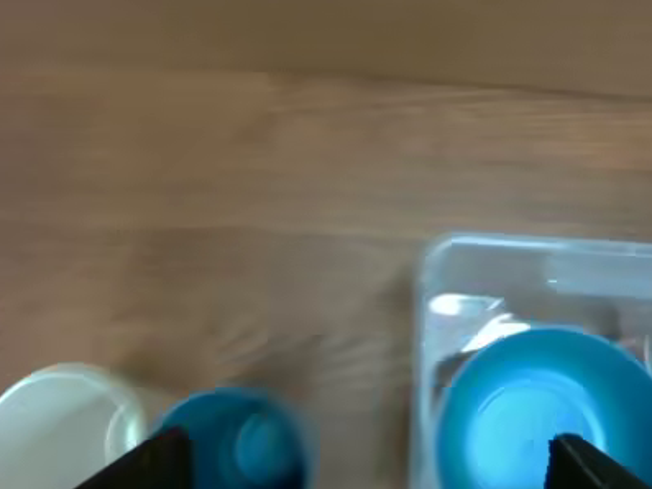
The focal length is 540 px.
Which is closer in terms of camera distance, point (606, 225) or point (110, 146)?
point (606, 225)

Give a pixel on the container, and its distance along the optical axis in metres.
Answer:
(636, 263), 0.338 metres

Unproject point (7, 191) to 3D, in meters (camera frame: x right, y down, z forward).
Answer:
(-0.294, -0.049, 0.524)

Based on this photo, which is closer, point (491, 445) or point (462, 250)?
point (462, 250)

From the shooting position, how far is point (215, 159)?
0.517 m

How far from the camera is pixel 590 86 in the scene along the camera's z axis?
506 millimetres

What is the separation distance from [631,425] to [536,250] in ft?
0.509

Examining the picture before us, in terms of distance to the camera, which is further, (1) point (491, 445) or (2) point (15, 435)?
(1) point (491, 445)

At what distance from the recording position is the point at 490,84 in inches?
20.37

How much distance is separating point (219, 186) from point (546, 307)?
0.311 m

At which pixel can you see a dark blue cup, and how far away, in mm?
[242, 458], 430 mm

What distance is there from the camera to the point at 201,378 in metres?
0.461

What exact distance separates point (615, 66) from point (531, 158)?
0.443ft

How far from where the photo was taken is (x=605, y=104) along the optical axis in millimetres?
503

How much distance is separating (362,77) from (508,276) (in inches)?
10.11

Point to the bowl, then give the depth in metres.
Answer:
(537,427), 0.395 metres

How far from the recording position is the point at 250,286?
480 mm

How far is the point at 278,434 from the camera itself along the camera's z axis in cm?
43.5

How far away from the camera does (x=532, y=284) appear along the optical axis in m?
0.390

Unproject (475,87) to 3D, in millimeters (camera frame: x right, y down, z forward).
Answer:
(147, -154, 518)
